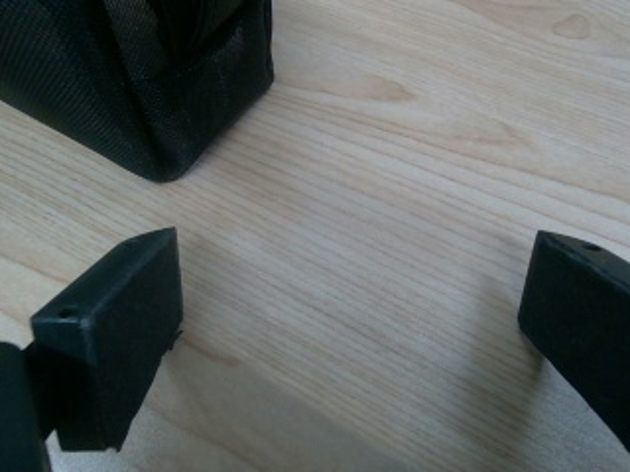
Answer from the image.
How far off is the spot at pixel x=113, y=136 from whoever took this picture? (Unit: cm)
Around 10.1 cm

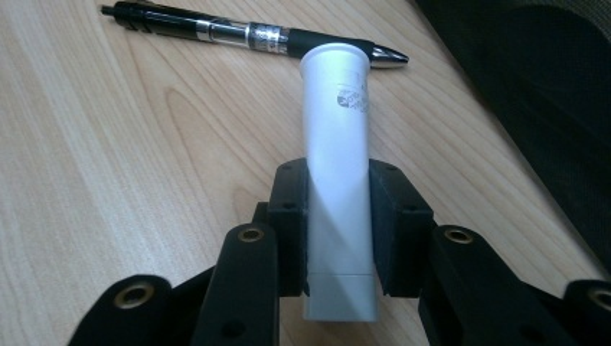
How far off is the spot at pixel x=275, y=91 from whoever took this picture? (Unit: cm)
Around 13.9 cm

